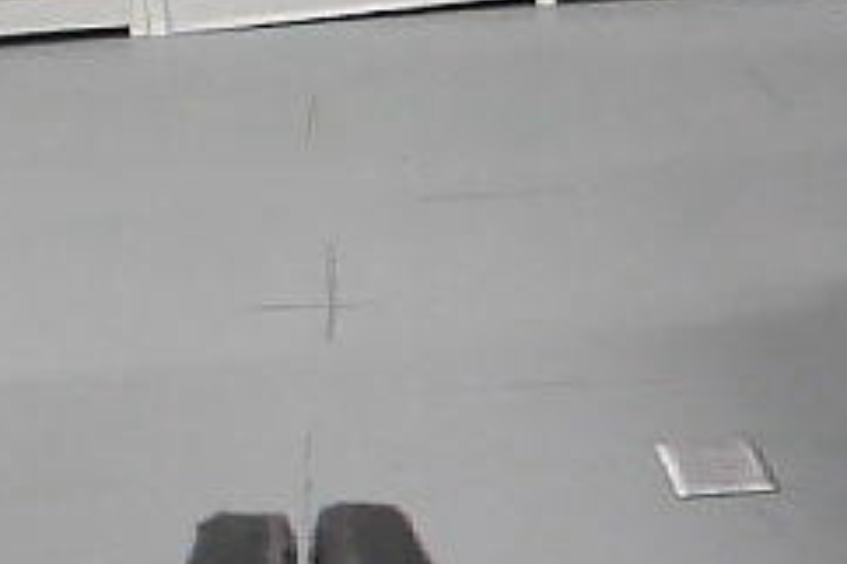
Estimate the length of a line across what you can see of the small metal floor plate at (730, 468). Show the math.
Physical span ~ 12.3 cm
Endpoints: (664, 472), (772, 467)
Span in the image = sqrt((772 - 664)**2 + (472 - 467)**2) = 108 px
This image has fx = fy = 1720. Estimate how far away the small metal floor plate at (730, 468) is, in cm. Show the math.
Distance from the camera = focal length * physical span / span in the image = 1720 * 12.3 / 108 = 195.9 cm
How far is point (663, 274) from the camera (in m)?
2.509
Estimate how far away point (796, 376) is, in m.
2.179
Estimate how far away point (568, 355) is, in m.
2.284
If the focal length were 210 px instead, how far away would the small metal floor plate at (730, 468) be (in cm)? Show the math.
Distance from the camera = focal length * physical span / span in the image = 210 * 12.3 / 108 = 23.9 cm
